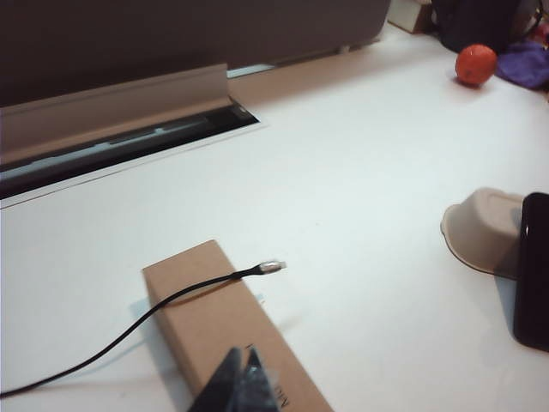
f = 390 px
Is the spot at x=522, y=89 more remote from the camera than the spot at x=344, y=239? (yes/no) Yes
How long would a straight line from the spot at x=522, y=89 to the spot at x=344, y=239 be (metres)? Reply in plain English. Estimated: 0.622 meters.
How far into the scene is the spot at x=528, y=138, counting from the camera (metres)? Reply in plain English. About 0.669 meters.
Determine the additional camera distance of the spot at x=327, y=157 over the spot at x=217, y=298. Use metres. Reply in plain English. Depth difference is 0.261 meters.
